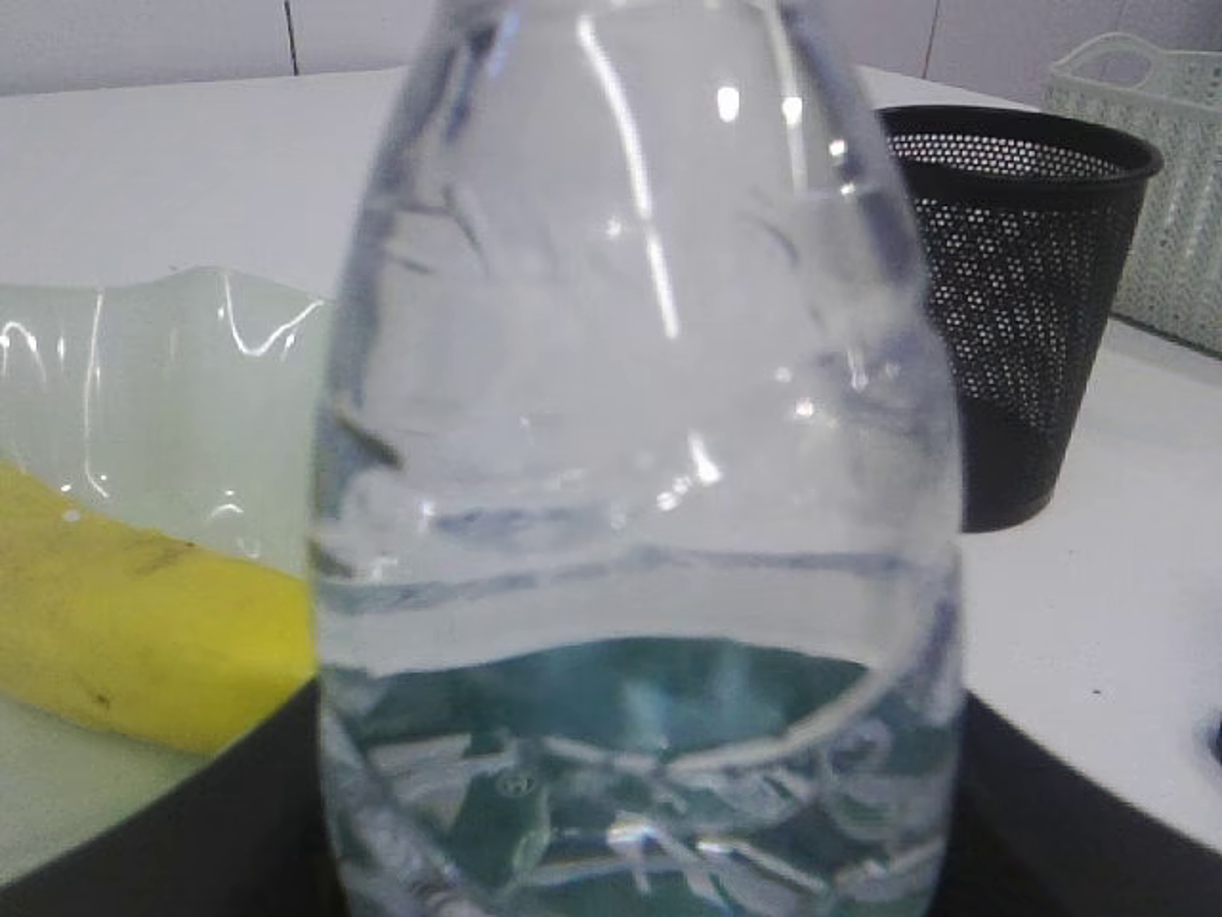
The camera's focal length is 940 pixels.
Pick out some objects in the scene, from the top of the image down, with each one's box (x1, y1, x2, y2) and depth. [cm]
1. white plastic basket: [1044, 32, 1222, 353]; 37.8 cm
2. black mesh cup: [882, 107, 1161, 531]; 22.4 cm
3. yellow banana: [0, 464, 315, 753]; 17.1 cm

